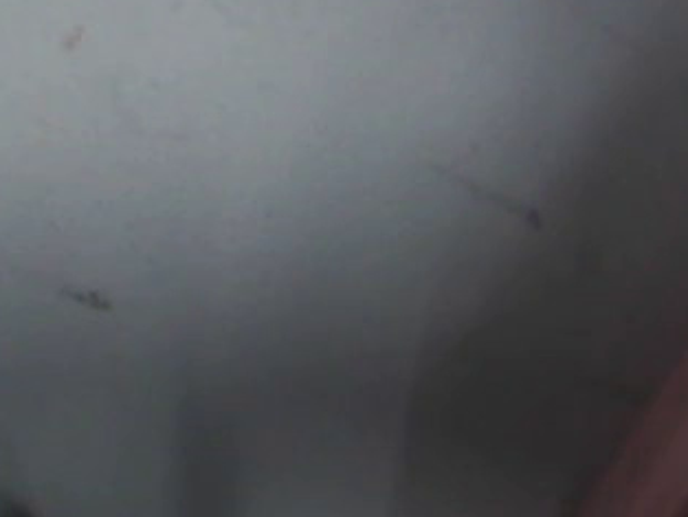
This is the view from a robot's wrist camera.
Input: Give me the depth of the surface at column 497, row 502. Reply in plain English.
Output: About 4.7 inches.
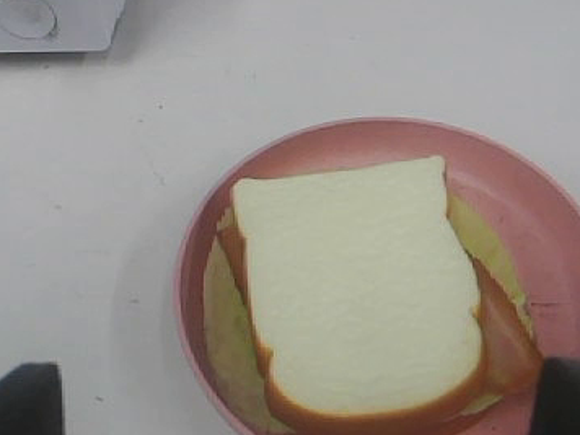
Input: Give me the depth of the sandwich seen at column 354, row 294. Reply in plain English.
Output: About 13.7 inches.
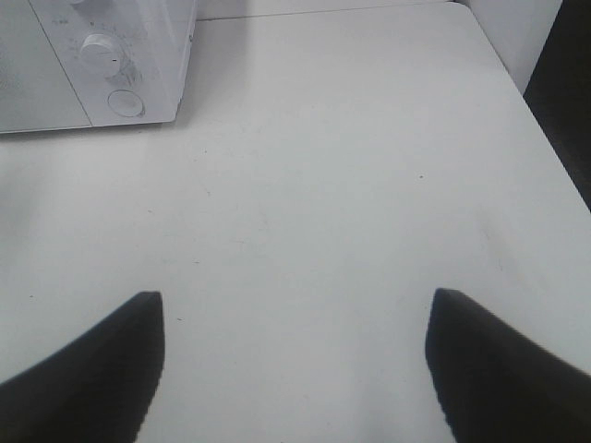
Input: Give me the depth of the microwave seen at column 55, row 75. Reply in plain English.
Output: About 18.2 inches.
